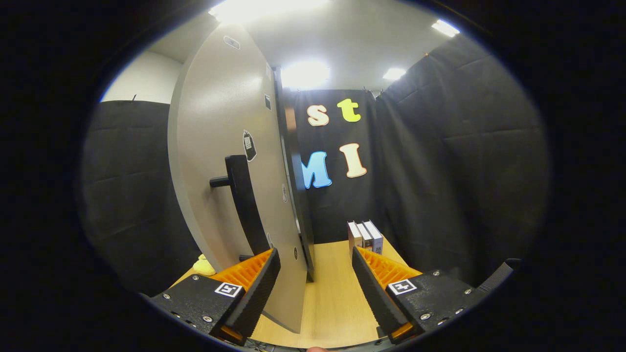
Let me know the depth of the wooden table at <333, 294>. Give it in inches.
Answer:
17.7 inches
Which is further into the scene, the spot at <448, 158> or the spot at <327, 166>?
Answer:
the spot at <327, 166>
What's the distance between the wooden table at <333, 294> and the spot at <448, 158>? Give it in inches.
Answer:
35.0 inches
